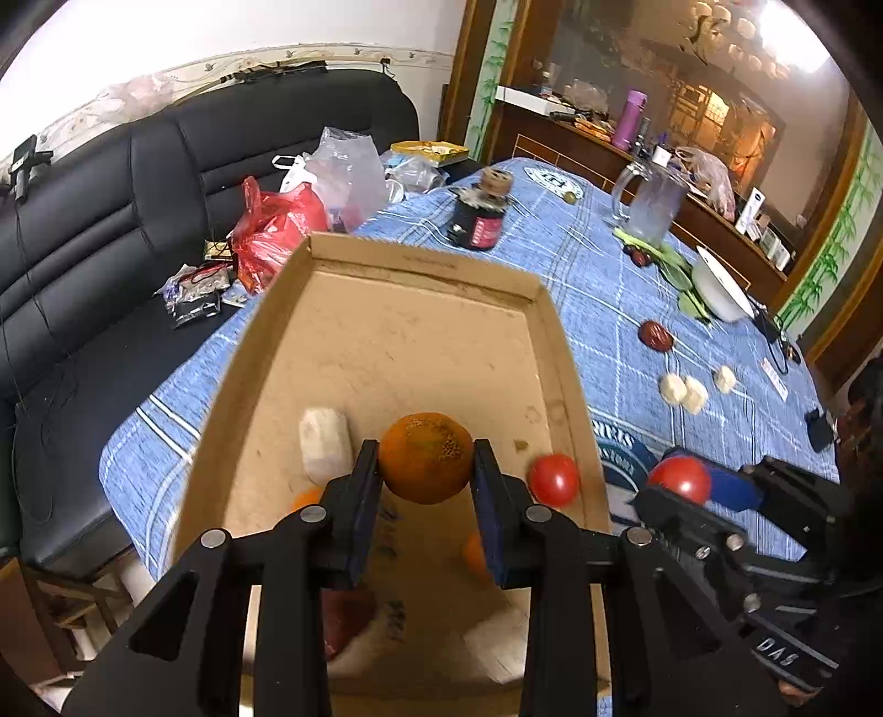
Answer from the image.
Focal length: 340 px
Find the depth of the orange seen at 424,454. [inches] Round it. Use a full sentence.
The camera sees the orange seen at 424,454 at a depth of 4 in.
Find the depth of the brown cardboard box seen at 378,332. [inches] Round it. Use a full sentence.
The camera sees the brown cardboard box seen at 378,332 at a depth of 10 in.
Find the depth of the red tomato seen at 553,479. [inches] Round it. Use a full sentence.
The camera sees the red tomato seen at 553,479 at a depth of 7 in.
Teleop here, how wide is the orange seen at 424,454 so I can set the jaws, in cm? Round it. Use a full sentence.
The breadth of the orange seen at 424,454 is about 3 cm.
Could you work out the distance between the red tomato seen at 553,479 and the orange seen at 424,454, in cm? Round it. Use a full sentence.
The actual distance between the red tomato seen at 553,479 and the orange seen at 424,454 is close to 11 cm.
